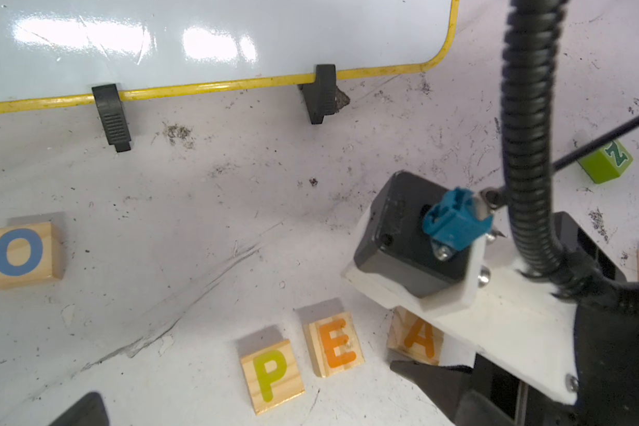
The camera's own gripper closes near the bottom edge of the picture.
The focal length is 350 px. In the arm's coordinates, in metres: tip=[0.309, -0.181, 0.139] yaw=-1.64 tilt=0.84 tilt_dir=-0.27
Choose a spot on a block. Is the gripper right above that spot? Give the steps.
Block: at (272, 377)
Where the gripper would land: (243, 383)
Offset right in the picture ~ 0.016 m
Offset up in the picture ~ 0.003 m
Picture right, in the arm's axes = (cos(yaw), sin(yaw)) = (cos(-1.64), sin(-1.64)) = (-0.069, -0.998)
Picture up, in the arm's axes = (-sin(yaw), cos(yaw)) = (0.998, -0.069)
Move = offset right * picture right + offset up * picture up = 0.016 * (-0.069, -0.998) + 0.003 * (0.998, -0.069) = (0.002, -0.016) m
New position = tip + move = (0.309, -0.181) + (0.002, -0.016) = (0.311, -0.197) m
Distance to move = sqrt(0.002**2 + (-0.016)**2) = 0.016 m
Lined up (within 0.02 m)? 0.016 < 0.02, so yes
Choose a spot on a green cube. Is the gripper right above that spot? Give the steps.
Green cube: at (607, 162)
Where the gripper would land: (243, 383)
Offset right in the picture ~ 0.308 m
Offset up in the picture ~ 0.159 m
Picture right, in the arm's axes = (cos(yaw), sin(yaw)) = (cos(-1.64), sin(-1.64)) = (-0.069, -0.998)
Picture up, in the arm's axes = (-sin(yaw), cos(yaw)) = (0.998, -0.069)
Move = offset right * picture right + offset up * picture up = 0.308 * (-0.069, -0.998) + 0.159 * (0.998, -0.069) = (0.137, -0.318) m
New position = tip + move = (0.309, -0.181) + (0.137, -0.318) = (0.446, -0.499) m
Distance to move = sqrt(0.137**2 + (-0.318)**2) = 0.346 m
Lined up (within 0.02 m)? 0.346 >= 0.02, so no
